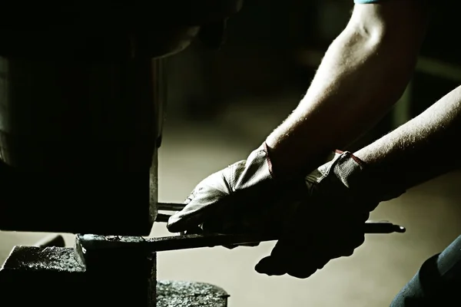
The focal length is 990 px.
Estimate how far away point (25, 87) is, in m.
1.41
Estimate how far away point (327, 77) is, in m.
1.74
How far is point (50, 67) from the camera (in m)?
1.40
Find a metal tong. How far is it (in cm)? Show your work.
Location: (223, 237)
Opposite edges: (87, 237), (403, 230)
Size in pixels = √((403 − 87)² + (237 − 230)²) = 316 px
Real size ≈ 51.0 cm
Distance from the camera = focal length × real size / size in pixels = 990 × 51.0 / 316 = 159.8 cm
